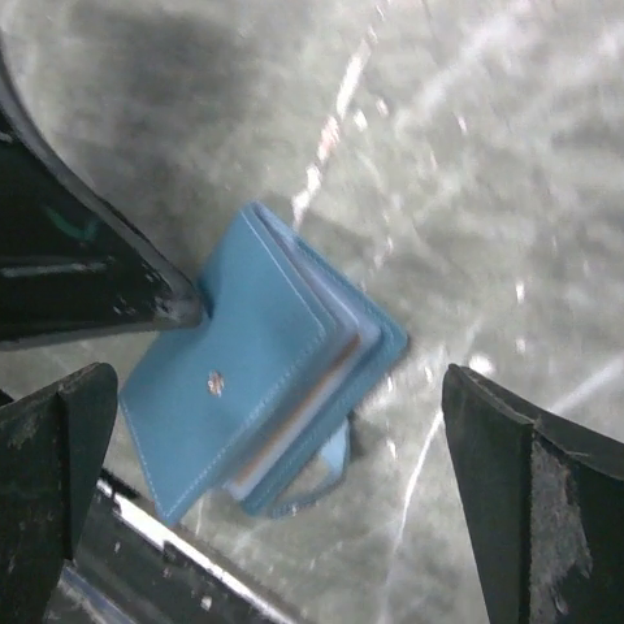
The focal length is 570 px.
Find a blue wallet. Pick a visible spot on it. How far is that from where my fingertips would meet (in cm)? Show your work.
Where the fingertips would meet: at (278, 380), depth ~ 14.9 cm
Blue wallet: at (246, 389), depth ~ 19.8 cm
Forward = object depth - fingertip depth = 19.8 - 14.9 = 4.9 cm
Right of the fingertips ~ -1.3 cm
Down from the fingertips ~ 0.9 cm
Distance = sqrt(forward**2 + right**2 + down**2) = sqrt(4.9**2 + (-1.3)**2 + 0.9**2) = 5.1 cm
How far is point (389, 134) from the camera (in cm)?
19.8
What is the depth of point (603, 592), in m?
0.073
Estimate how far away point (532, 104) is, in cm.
17.8
